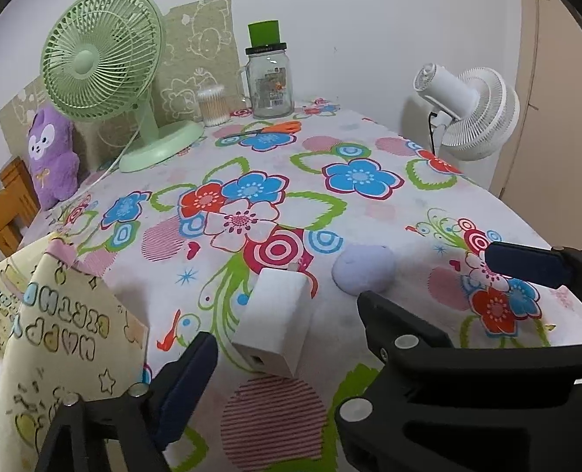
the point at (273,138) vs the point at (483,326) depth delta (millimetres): 247
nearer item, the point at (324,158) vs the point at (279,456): point at (279,456)
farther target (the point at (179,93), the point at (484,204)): point at (179,93)
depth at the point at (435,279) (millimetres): 162
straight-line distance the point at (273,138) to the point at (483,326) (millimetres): 349
